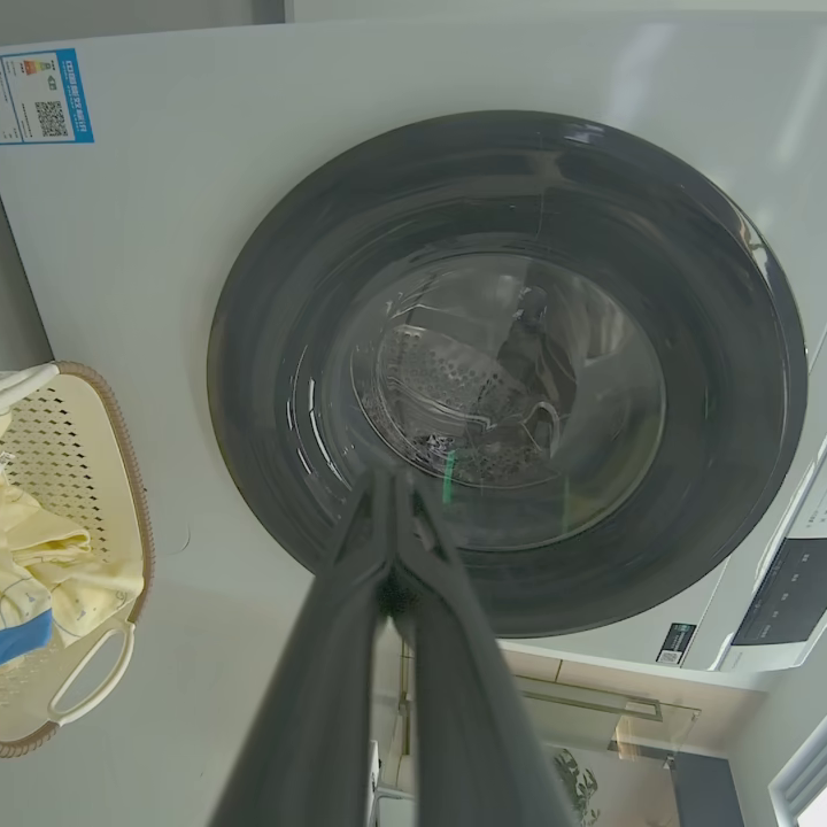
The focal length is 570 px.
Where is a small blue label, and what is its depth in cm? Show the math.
Location: (26, 84)
Opposite edges: (26, 53), (34, 142)
Apparent size = sqrt((34 - 26)**2 + (142 - 53)**2) = 89 px
Physical size ~ 6.2 cm
Depth = focal length * physical size / apparent size = 570 * 6.2 / 89 = 39.7 cm
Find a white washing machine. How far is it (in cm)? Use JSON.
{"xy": [588, 262], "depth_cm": 41.3}
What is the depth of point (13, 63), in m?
0.408
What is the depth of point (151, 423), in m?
0.562
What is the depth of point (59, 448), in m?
0.507
